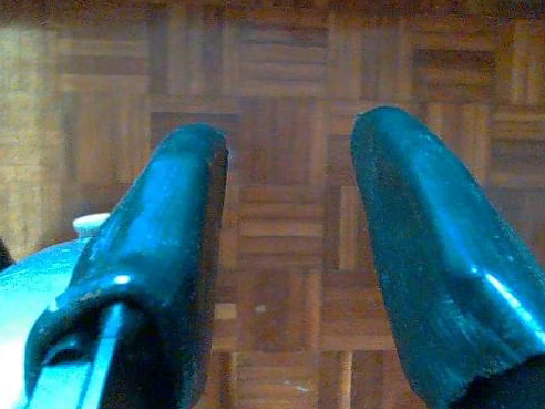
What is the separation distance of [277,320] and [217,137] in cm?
64.3

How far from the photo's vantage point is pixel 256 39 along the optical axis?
2.116 feet

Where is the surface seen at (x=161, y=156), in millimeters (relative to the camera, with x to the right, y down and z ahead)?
(-18, -8, 73)

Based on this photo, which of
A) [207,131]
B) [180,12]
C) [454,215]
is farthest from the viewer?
[180,12]

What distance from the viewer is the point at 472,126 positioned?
0.675 meters

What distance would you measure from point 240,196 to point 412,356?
2.004 ft

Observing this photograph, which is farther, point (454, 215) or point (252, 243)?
point (252, 243)

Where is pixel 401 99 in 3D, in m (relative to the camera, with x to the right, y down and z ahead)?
(0.195, -0.158, 0.663)

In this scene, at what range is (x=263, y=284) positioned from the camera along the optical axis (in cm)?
69.4

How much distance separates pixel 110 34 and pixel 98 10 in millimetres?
38

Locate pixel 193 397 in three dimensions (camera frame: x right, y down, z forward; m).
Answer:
(-0.012, 0.030, 0.072)

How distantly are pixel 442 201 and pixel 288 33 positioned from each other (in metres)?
0.634

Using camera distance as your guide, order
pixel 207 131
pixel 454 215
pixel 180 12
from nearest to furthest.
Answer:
1. pixel 454 215
2. pixel 207 131
3. pixel 180 12

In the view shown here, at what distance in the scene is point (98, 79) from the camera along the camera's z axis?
0.646 metres

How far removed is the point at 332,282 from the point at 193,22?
0.440 metres

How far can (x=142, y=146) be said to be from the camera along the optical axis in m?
0.661

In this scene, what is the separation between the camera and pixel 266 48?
2.123 ft

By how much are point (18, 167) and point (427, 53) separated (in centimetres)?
62.5

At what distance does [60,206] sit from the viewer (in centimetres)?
66.7

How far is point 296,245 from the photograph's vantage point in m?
0.686

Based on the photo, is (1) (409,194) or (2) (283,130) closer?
(1) (409,194)

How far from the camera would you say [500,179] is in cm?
68.9

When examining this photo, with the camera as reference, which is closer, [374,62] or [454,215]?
[454,215]
